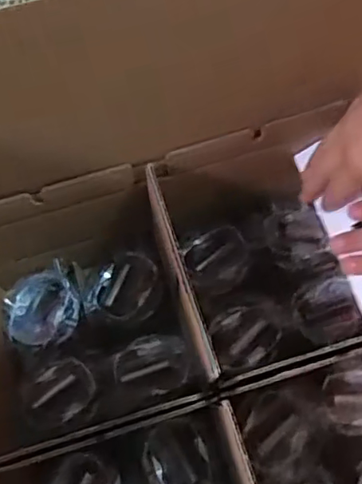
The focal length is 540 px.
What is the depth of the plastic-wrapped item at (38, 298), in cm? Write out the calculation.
Opposite edges: (54, 259), (54, 345)
Actual size ≈ 8.6 cm
Apparent size = 345 - 259 = 86 px
Distance from the camera = focal length * actual size / apparent size = 540 * 8.6 / 86 = 54.0 cm
